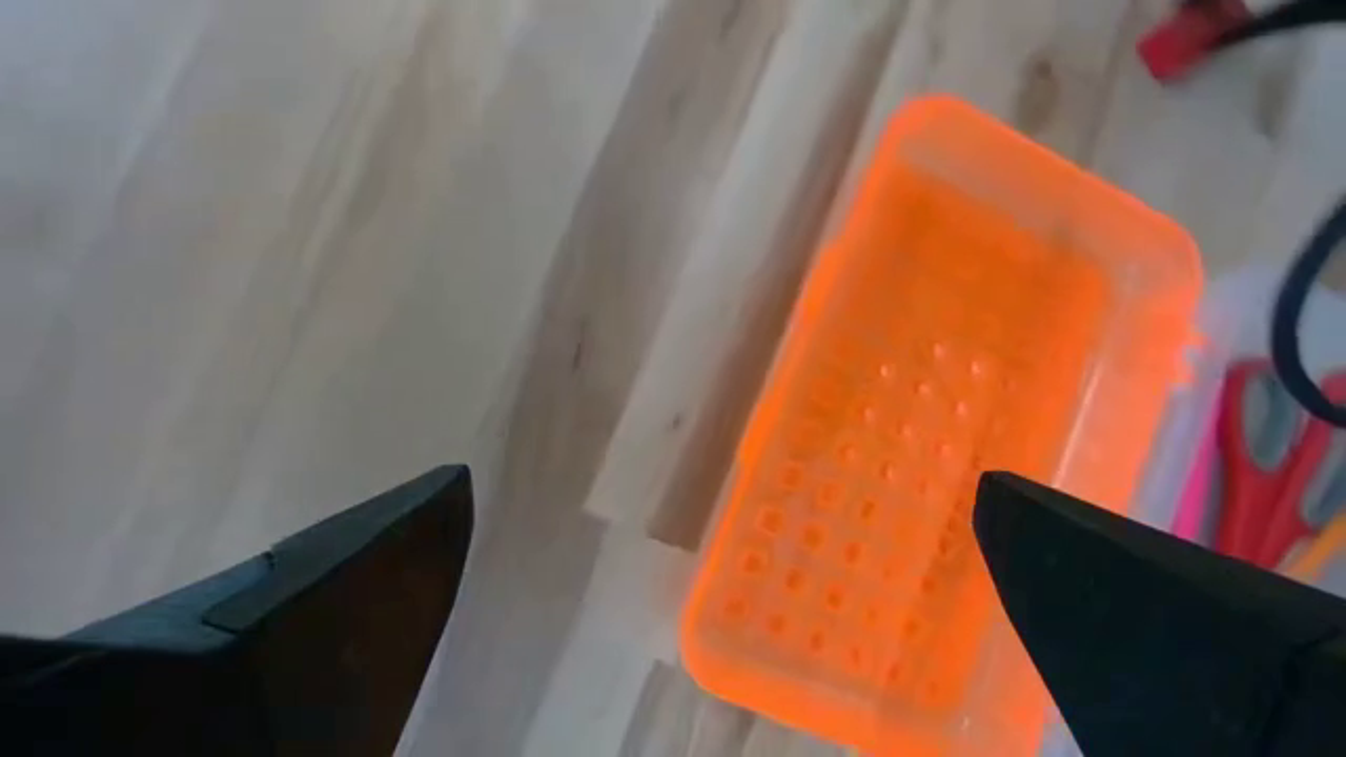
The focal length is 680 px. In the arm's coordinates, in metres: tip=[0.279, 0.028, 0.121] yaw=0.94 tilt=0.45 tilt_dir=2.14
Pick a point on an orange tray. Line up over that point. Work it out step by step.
Orange tray: pixel (957, 400)
Spot straight below the gripper: (643, 463)
Gap right in the image ≈ 0.122 m
Gap up in the image ≈ 0.022 m
Image right, in the arm's axes = (cos(yaw), sin(yaw)) = (cos(0.94), sin(0.94)) = (0.590, 0.808)
Image up, in the arm's axes = (-sin(yaw), cos(yaw)) = (-0.808, 0.590)
Move = gap right × image right + gap up × image up = 0.122 × (0.590, 0.808) + 0.022 × (-0.808, 0.590) = (0.054, 0.112) m
New position = tip + move = (0.279, 0.028) + (0.054, 0.112) = (0.333, 0.140) m
Length of the move = √(0.054² + 0.112²) = 0.124 m
Lined up before moving (within 0.02 m)? 0.124 ≥ 0.02, so no
